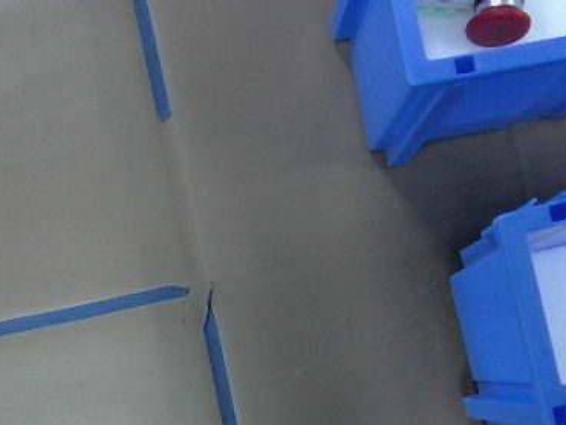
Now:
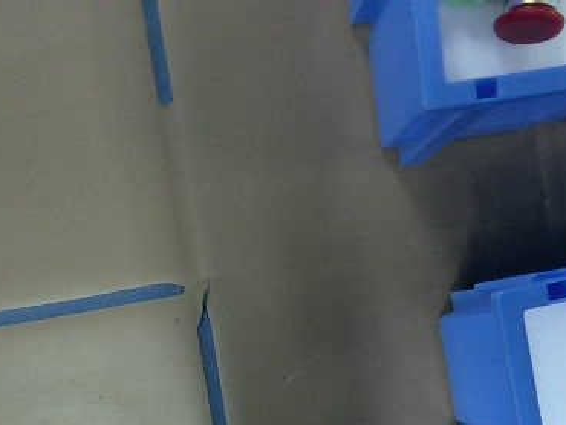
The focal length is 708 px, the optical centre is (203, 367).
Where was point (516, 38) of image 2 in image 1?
[486, 41]
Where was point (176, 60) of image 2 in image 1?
[175, 80]
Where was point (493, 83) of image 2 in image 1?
[470, 59]
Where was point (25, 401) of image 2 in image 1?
[36, 406]
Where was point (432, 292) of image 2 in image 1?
[428, 284]
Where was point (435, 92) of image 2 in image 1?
[418, 67]
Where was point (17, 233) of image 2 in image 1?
[27, 244]
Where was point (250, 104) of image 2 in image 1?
[245, 117]
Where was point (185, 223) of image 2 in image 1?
[189, 229]
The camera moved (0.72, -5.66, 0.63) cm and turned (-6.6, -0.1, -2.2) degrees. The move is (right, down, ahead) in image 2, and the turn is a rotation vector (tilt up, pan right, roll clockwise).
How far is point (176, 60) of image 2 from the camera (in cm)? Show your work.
Match in image 1: (175, 80)
Lens distortion: small
Without the rotation = (175, 80) rotated by (6.6, 0.1, 2.2) degrees = (188, -21)
Shift in y = -21 - 60 = -81 px
Pixels from centre = -21 - 367 = -388 px
Depth = (focal length · move down - pixels from centre · move ahead) / shift = (708 · (-5.66) - (-388) · 0.63) / (-81) = (-4007.28 - (-244.44)) / (-81) = -3762.84 / (-81) = 46.5 cm
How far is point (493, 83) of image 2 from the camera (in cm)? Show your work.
Match in image 1: (470, 59)
Lens distortion: small
Without the rotation = (470, 59) rotated by (6.6, 0.1, 2.2) degrees = (501, -32)
Shift in y = -32 - 83 = -115 px
Pixels from centre = -32 - 367 = -399 px
Depth = (focal length · move down - pixels from centre · move ahead) / shift = (708 · (-5.66) - (-399) · 0.63) / (-115) = (-4007.28 - (-251.37)) / (-115) = -3755.91 / (-115) = 32.7 cm
